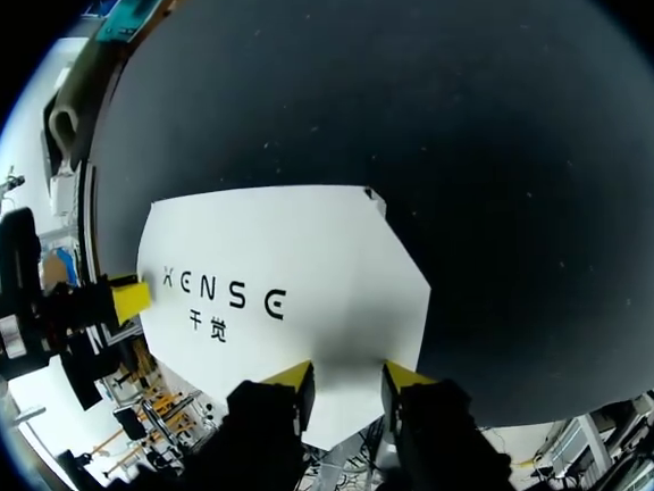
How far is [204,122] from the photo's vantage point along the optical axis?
7.68 inches

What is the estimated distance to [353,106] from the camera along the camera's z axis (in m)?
0.142

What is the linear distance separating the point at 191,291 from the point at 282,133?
0.439 feet

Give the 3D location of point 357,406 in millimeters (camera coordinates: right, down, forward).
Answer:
(16, 91, 112)

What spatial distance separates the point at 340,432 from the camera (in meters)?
0.114

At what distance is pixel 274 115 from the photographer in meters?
0.165

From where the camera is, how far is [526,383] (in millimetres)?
112

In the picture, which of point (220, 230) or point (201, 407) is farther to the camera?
point (201, 407)

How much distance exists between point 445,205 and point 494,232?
0.035m

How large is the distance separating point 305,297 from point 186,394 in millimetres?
2700

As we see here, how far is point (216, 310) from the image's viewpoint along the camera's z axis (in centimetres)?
14.4

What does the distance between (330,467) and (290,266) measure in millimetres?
1038

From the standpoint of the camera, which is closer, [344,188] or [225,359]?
[344,188]

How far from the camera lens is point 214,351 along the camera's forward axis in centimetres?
14.6

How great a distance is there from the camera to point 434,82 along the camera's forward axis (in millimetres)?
119

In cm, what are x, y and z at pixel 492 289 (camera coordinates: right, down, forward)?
(10.4, 2.5, 12.2)

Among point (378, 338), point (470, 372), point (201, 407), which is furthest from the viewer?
point (201, 407)

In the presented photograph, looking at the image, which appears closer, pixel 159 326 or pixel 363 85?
pixel 363 85

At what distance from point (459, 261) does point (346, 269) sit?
0.238 feet

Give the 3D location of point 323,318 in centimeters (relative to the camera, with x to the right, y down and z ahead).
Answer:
(-0.2, 3.7, 11.8)

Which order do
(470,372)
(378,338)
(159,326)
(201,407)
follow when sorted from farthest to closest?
(201,407) → (159,326) → (470,372) → (378,338)

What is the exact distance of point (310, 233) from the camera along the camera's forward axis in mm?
121

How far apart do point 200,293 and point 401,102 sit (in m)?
0.187
